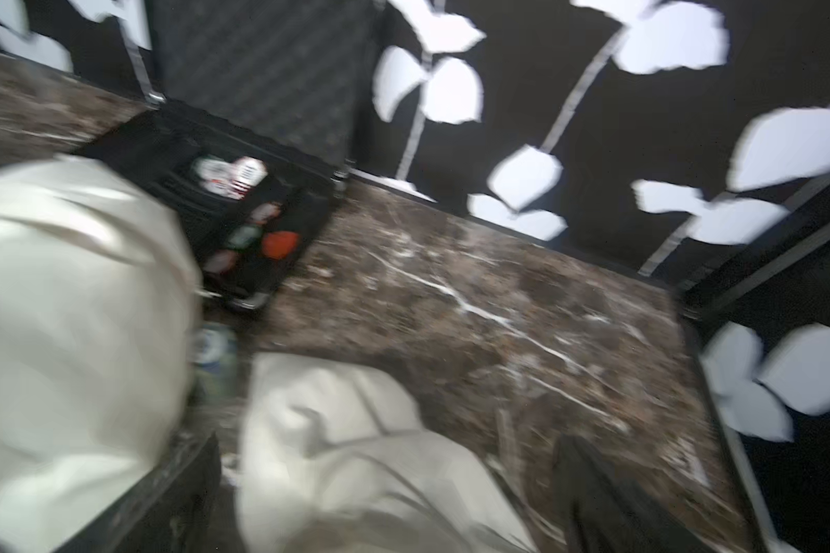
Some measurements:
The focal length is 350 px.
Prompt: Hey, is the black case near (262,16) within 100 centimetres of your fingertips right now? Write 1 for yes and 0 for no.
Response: 1

